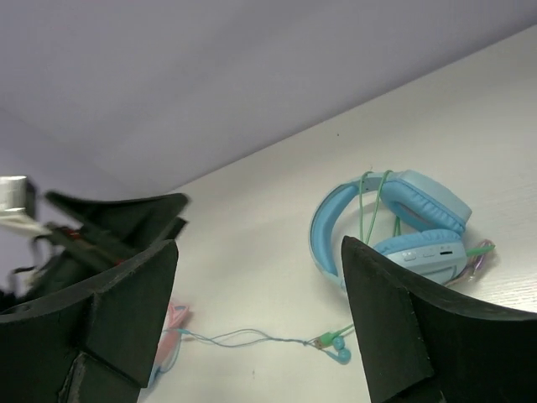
(1) How much left-right adjustment before the fingers are lined up with the padded ear cup near (422, 211)? A rough figure will do.
Solution: Right 19 cm
(2) The cat-ear headphones near (433, 252) sideways from the fingers: how far? A rough figure will do.
Solution: Right 19 cm
(3) What is the depth gap between the gripper fingertips and the padded ear cup near (422, 211), along the approach direction only? A rough figure will do.
Solution: 17 cm
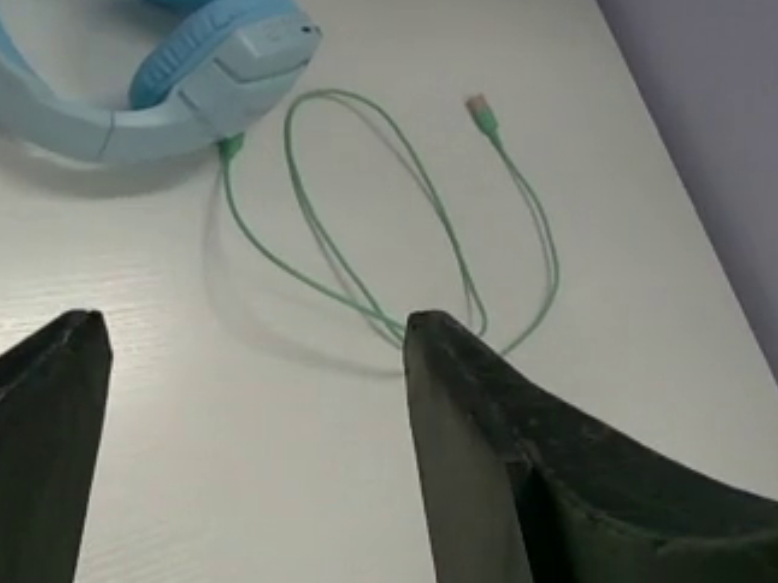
(4) How much left-right adjustment before the fingers are lined up with the padded ear cup near (203, 30)? A rough figure will do.
Solution: Left 4 cm
(5) What is the depth gap between the gripper fingertips and the padded ear cup near (203, 30), along the approach direction only? A rough figure will do.
Solution: 29 cm
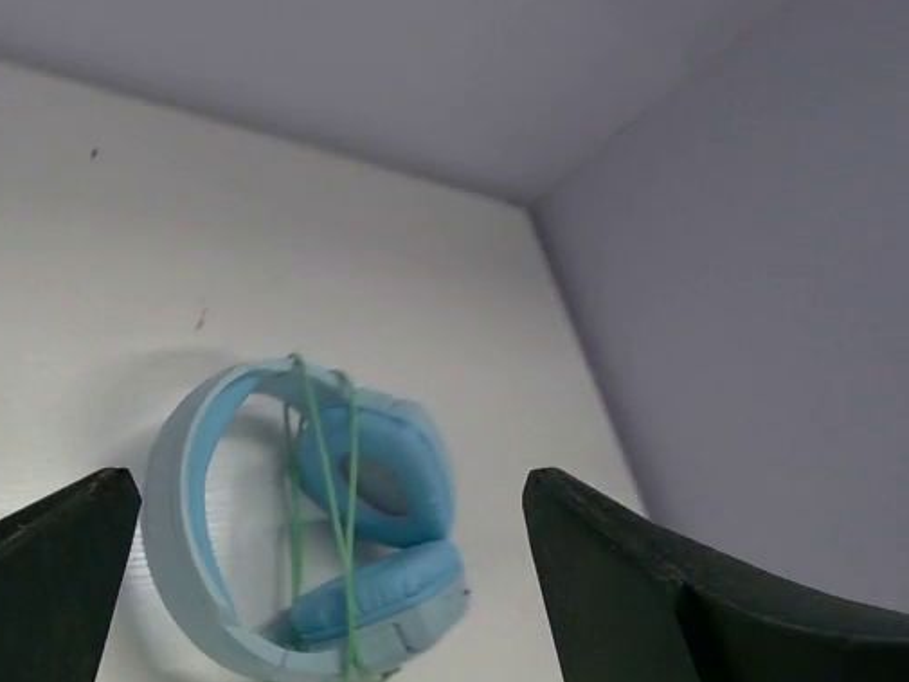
(6) How much left-right adjustment before the fingers are lined up with the padded ear cup near (407, 578)? A rough figure will do.
Solution: Right 3 cm
(7) What is the depth gap between the gripper fingertips and the padded ear cup near (407, 578), along the approach direction only? A rough figure will do.
Solution: 8 cm
